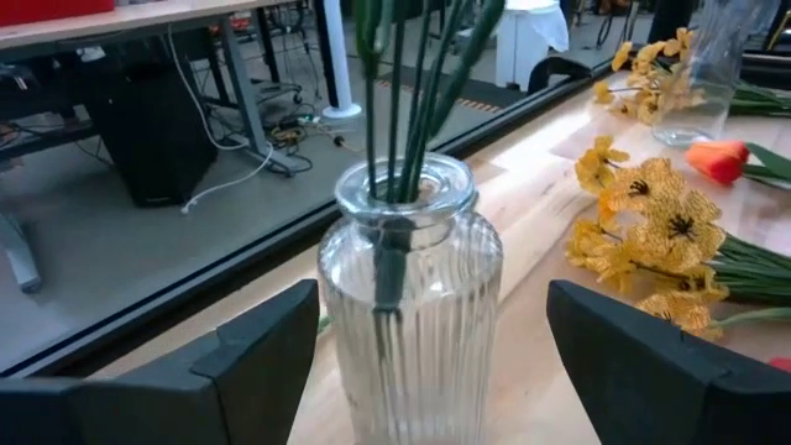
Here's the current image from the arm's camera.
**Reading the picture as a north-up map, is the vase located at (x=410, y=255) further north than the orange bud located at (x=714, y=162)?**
No

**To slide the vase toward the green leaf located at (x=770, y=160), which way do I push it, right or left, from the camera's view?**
Right

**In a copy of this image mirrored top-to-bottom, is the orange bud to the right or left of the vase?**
Right

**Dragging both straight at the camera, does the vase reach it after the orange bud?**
No

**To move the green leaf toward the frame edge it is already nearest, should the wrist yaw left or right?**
Left

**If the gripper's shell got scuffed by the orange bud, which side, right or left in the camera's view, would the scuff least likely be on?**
Left

